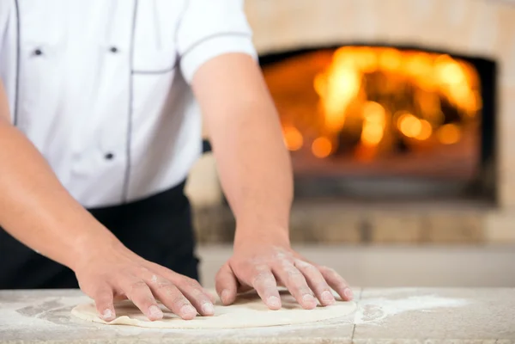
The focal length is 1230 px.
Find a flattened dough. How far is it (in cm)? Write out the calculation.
Position in the image: (223, 315)
Opposite edges: (74, 315), (354, 310)
Span in pixels = sqrt((354 - 74)^2 + (315 - 310)^2) = 280 px
Real span ≈ 35.0 cm
Distance from the camera = focal length * real span / span in pixels = 1230 * 35.0 / 280 = 153.8 cm
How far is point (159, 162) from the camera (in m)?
2.026
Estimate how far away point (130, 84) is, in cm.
193.1
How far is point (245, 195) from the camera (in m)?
1.735
